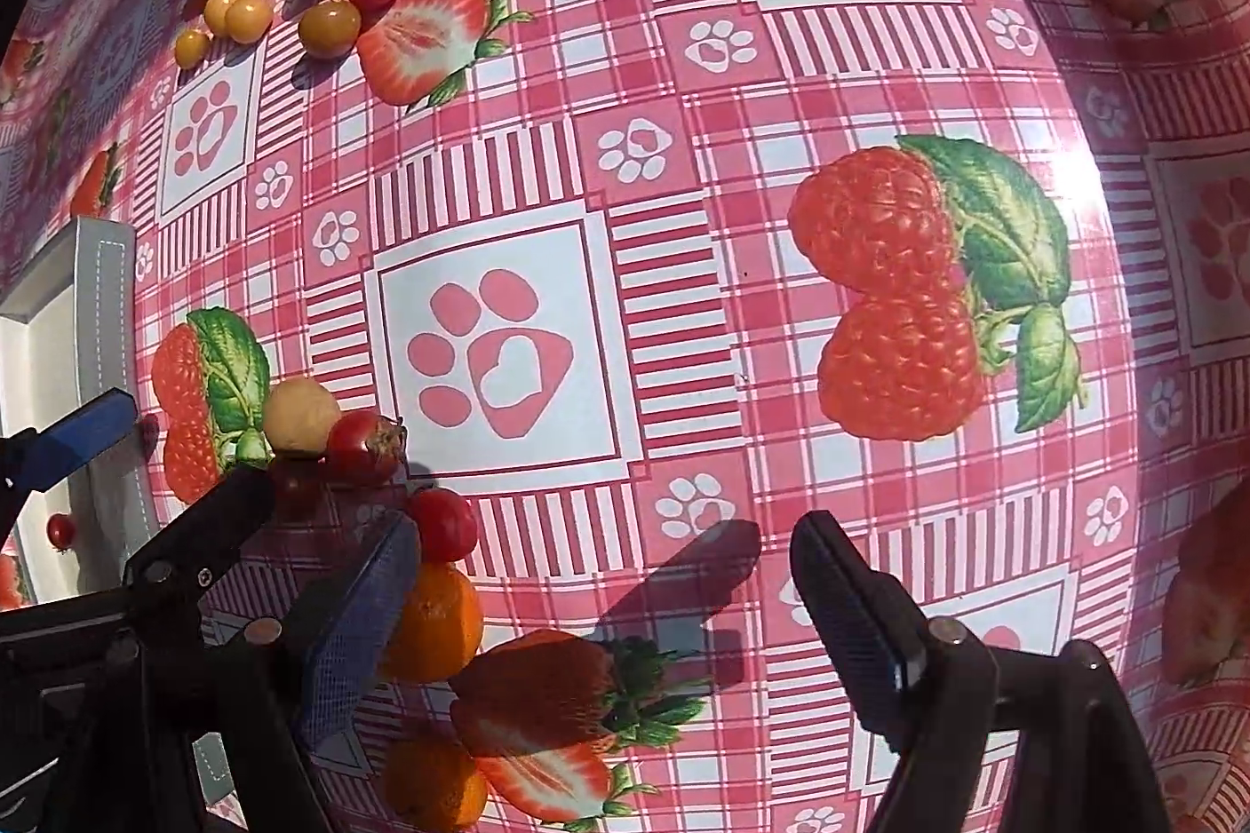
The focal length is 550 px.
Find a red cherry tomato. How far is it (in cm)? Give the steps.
Location: (446, 519)
Endpoints: (430, 487), (458, 561)
Apparent size = √((458 − 430)² + (561 − 487)²) = 79 px
True size ≈ 2.1 cm
Distance from the camera = focal length × true size / apparent size = 550 × 2.1 / 79 = 14.6 cm
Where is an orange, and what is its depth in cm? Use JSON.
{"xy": [436, 638], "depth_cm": 12.6}
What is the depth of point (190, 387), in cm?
17.7
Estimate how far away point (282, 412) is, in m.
0.141
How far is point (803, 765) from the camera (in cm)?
13.0
